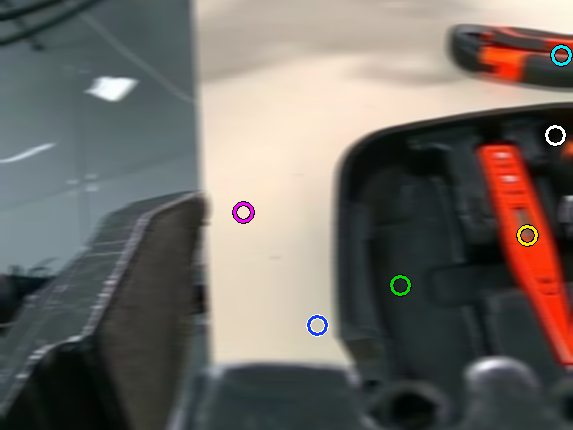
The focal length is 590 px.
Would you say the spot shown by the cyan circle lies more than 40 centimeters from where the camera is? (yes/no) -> no
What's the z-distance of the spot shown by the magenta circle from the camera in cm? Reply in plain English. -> Looking through the camera, the spot shown by the magenta circle is about 28.4 centimeters away.
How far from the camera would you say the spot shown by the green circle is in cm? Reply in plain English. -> The camera sees the spot shown by the green circle at a depth of 23.8 centimeters.
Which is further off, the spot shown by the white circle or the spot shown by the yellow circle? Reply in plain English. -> Ranking the spot shown by the white circle and the spot shown by the yellow circle by depth, the farther comes out as the spot shown by the white circle.
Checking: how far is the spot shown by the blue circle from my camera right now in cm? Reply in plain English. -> The camera's distance to the spot shown by the blue circle comes out to 24.0 centimeters.
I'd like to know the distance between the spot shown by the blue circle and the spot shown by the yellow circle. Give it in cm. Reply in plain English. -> The spot shown by the blue circle and the spot shown by the yellow circle are 9.2 centimeters apart.
